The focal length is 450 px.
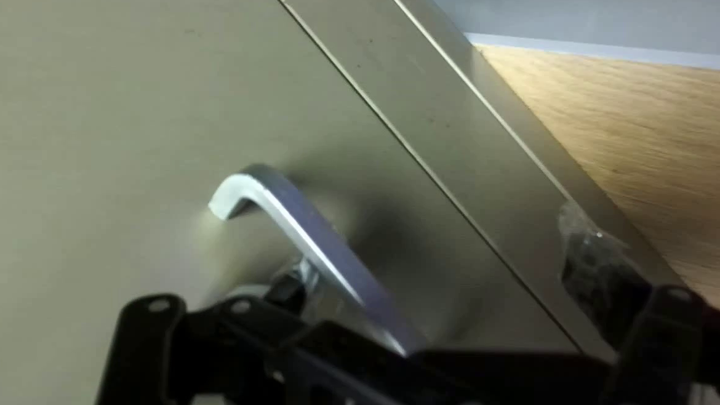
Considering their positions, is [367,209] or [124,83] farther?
[367,209]

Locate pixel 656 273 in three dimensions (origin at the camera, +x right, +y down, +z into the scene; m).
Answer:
(0.189, 0.045, 0.292)

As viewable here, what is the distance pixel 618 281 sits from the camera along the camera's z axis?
13.0 centimetres

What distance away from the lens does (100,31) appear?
0.166 m

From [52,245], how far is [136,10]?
0.101m

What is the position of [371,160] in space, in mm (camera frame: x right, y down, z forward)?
(5, -19, 206)

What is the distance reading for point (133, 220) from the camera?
144mm

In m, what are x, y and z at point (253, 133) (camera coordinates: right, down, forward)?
(-0.043, -0.027, 0.180)

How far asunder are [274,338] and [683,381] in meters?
0.079

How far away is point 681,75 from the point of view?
0.255 m

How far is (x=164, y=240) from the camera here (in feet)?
0.480

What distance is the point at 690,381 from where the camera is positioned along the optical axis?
0.082 meters

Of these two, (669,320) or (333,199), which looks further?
(333,199)

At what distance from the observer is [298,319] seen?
0.104 meters

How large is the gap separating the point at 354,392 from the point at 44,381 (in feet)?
0.294

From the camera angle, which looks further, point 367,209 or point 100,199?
point 367,209

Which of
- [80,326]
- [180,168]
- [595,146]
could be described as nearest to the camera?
[80,326]

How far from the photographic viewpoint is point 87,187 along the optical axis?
0.466 ft

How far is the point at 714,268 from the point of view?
11.34 inches

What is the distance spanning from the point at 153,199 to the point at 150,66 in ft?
0.182

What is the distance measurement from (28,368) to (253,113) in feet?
0.373

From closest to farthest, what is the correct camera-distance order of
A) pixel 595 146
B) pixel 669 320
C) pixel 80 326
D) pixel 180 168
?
pixel 669 320 → pixel 80 326 → pixel 180 168 → pixel 595 146

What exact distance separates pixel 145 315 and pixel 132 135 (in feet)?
0.259
